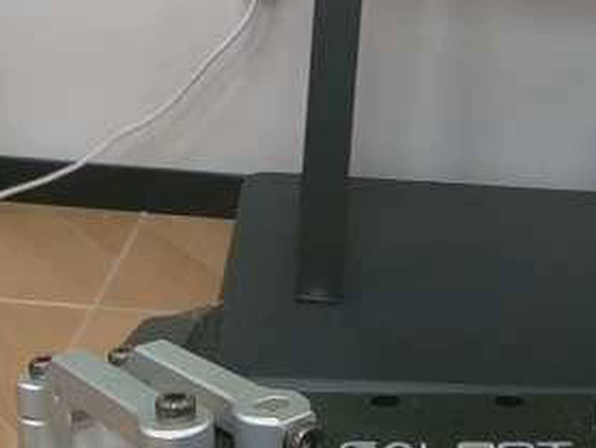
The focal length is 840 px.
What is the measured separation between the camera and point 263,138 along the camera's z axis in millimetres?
1067

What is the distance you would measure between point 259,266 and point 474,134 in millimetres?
375

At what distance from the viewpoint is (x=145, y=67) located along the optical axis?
3.409 ft

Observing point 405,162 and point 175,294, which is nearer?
point 175,294

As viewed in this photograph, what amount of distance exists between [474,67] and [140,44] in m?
0.408

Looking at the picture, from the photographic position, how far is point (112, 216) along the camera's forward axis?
3.600 ft

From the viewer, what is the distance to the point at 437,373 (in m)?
0.679

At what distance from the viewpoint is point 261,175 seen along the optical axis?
1.021 m

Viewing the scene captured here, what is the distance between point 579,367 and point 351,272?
231mm

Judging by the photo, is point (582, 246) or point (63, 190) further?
point (63, 190)

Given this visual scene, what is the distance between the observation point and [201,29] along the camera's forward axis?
1013mm

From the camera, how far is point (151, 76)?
1.043m

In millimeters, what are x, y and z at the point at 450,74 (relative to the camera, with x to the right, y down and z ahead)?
(188, -184, 1015)

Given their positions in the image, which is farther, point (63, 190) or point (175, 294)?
point (63, 190)

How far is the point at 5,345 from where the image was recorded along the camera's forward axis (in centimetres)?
83.8

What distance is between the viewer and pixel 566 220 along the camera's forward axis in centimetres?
95.1

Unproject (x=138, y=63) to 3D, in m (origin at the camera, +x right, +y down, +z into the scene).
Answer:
(-0.193, -0.197, 1.037)

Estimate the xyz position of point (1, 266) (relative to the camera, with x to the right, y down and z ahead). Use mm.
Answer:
(-323, 43, 971)

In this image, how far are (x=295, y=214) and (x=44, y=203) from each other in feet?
1.224

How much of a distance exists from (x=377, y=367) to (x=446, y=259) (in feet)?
0.668

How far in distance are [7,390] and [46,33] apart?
46.0 cm
